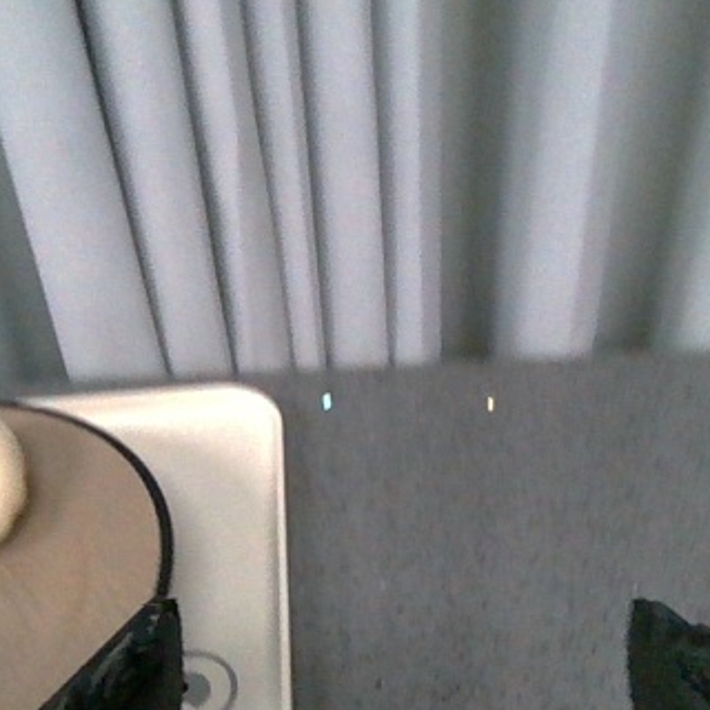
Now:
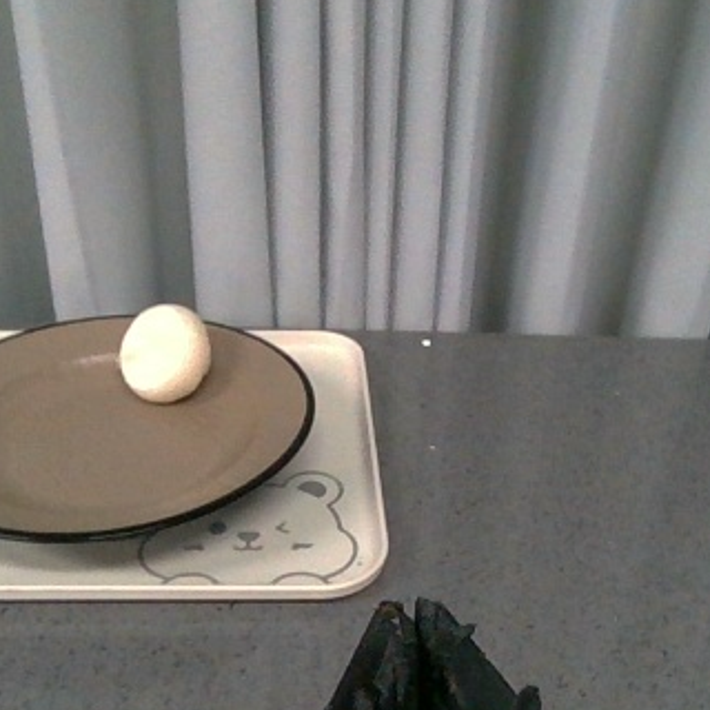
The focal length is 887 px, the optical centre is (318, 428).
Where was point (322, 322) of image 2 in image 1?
[234, 369]
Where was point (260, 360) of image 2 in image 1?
[104, 475]
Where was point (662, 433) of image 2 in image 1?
out of view
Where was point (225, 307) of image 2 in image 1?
[96, 360]
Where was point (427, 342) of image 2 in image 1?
[382, 386]
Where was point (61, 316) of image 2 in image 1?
out of view
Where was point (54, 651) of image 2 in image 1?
out of view
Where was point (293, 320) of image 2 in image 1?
[193, 370]
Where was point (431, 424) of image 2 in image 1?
[382, 538]
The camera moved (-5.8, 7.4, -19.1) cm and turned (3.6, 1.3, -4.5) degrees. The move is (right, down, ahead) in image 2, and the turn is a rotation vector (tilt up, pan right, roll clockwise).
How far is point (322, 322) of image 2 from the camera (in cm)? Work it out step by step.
Match in image 1: (234, 369)
Lens distortion: small
Corrected for the turn = (234, 369) rotated by (-3.6, -1.3, 4.5) degrees = (217, 417)
Disparity in x = 217 - 322 = -105 px
Pixels from centre = 217 - 318 = -101 px
Depth = (focal length * move right - pixels from centre * move ahead) / disparity = (887 * (-5.8) - (-101) * (-19.1)) / (-105) = (-5144.6 - 1929.1) / (-105) = -7073.7 / (-105) = 67.4 cm
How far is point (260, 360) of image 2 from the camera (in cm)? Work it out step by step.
Match in image 1: (104, 475)
Lens distortion: small
Corrected for the turn = (104, 475) rotated by (-3.6, -1.3, 4.5) degrees = (76, 514)
Disparity in x = 76 - 260 = -184 px
Pixels from centre = 76 - 318 = -242 px
Depth = (focal length * move right - pixels from centre * move ahead) / disparity = (887 * (-5.8) - (-242) * (-19.1)) / (-184) = (-5144.6 - 4622.2) / (-184) = -9766.8 / (-184) = 53.1 cm
